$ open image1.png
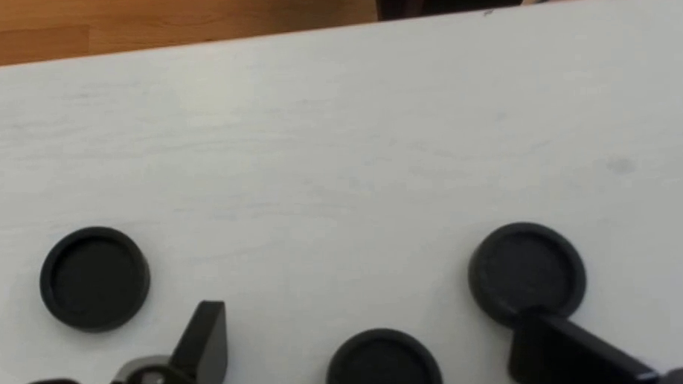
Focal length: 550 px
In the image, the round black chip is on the right.
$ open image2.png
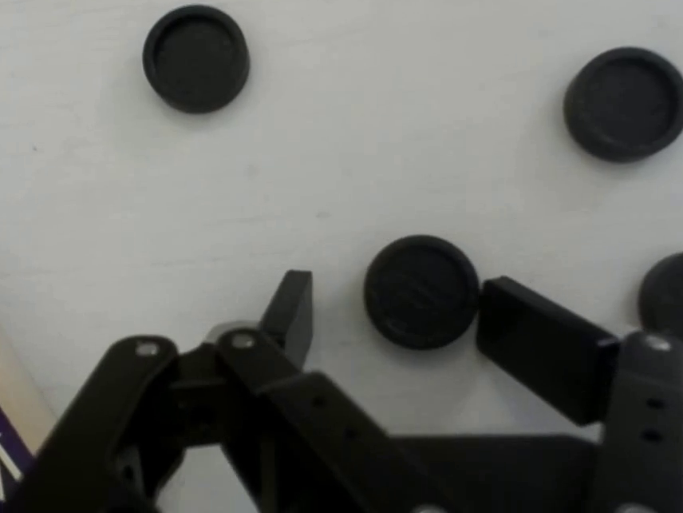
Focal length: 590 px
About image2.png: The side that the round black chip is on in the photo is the left.
